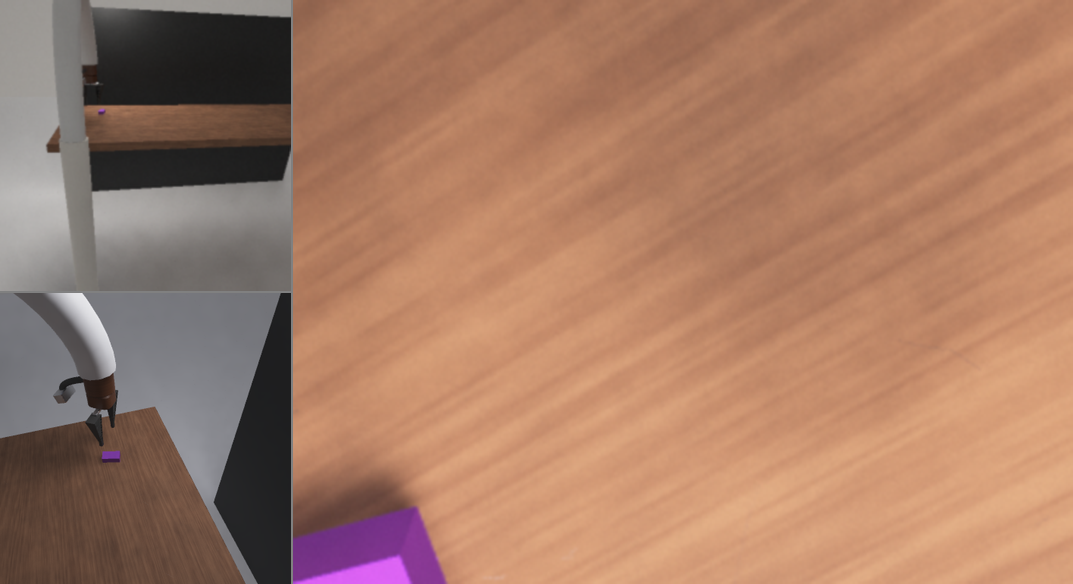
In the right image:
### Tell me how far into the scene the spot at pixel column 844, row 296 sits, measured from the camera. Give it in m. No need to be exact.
0.15 meters

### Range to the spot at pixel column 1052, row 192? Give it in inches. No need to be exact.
6 inches

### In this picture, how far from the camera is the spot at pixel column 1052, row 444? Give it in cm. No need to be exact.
16 centimeters

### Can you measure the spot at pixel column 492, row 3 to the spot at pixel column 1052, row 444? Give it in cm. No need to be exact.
10 centimeters

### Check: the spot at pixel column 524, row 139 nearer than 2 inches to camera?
no

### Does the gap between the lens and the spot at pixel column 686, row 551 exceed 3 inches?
yes

